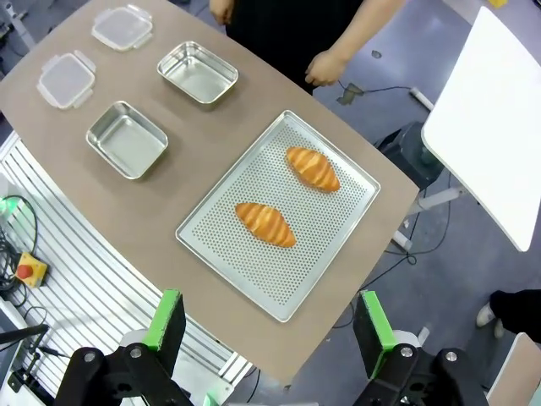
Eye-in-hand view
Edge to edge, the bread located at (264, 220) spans 0.068 m.
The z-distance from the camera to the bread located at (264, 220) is 0.626 m.
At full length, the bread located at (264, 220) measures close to 0.138 m.
